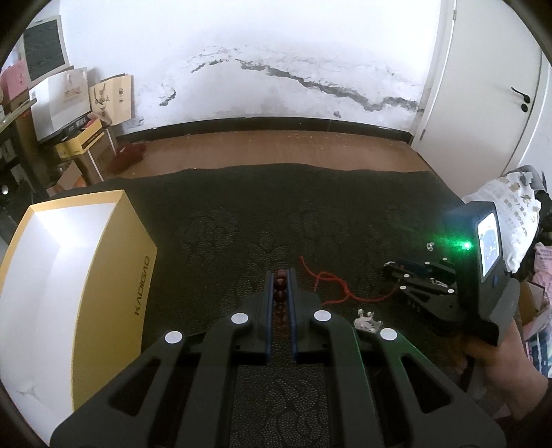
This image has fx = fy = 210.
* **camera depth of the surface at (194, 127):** 132.4 centimetres
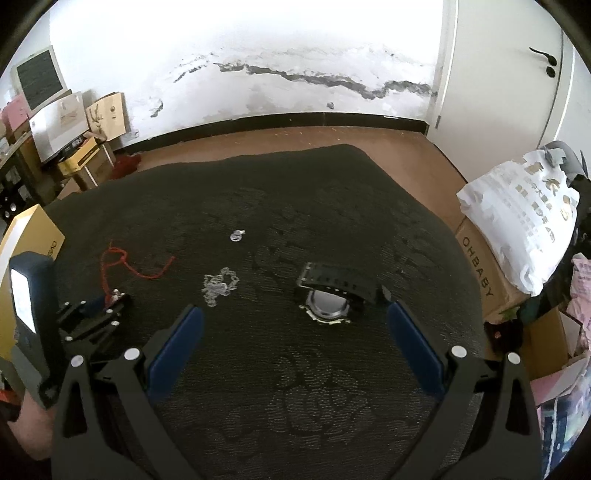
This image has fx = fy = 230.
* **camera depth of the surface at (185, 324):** 8.8 centimetres
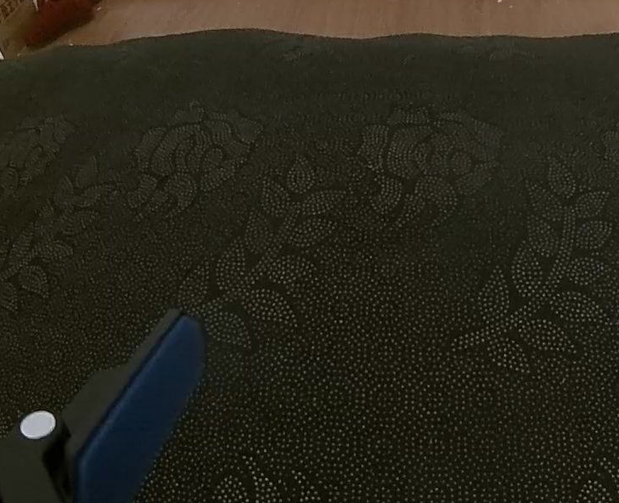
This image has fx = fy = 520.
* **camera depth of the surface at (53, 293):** 30.4 centimetres
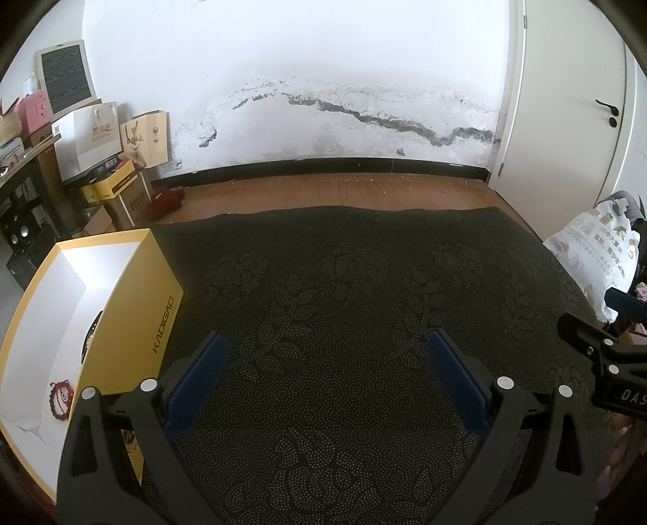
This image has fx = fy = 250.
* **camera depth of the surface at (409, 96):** 119.0 centimetres
